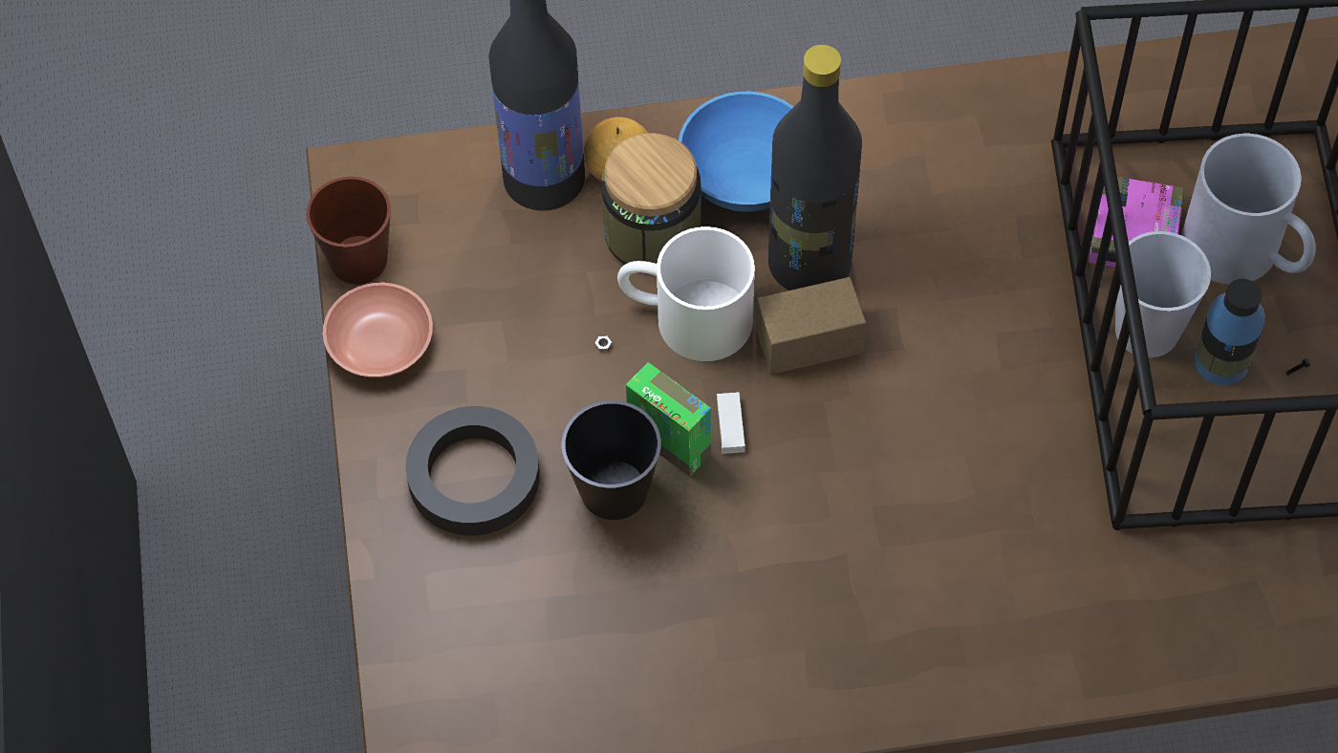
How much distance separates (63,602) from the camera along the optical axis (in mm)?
2436

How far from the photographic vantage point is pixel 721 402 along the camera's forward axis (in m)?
2.346

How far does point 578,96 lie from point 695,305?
214mm

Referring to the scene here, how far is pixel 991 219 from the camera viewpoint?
2452 millimetres

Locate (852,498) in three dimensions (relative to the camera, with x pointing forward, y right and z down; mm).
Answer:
(2310, 157, 105)

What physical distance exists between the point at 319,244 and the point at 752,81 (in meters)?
1.028

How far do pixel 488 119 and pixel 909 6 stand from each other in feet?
1.785

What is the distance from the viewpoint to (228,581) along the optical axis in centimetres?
295.2

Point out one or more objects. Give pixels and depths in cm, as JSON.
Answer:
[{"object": "mug", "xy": [1251, 188], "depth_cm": 242.3}, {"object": "cup", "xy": [612, 457], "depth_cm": 232.2}]

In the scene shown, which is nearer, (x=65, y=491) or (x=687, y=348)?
(x=687, y=348)

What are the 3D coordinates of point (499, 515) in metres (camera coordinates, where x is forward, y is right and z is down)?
(2.279, -0.144, 0.118)

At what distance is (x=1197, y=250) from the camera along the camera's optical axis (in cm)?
231.5

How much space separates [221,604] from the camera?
2938 millimetres

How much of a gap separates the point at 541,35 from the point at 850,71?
3.516ft

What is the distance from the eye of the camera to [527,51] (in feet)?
7.476

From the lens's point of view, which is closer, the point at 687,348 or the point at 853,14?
the point at 687,348

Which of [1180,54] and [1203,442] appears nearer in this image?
[1203,442]

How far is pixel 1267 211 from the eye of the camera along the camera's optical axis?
2.429 meters
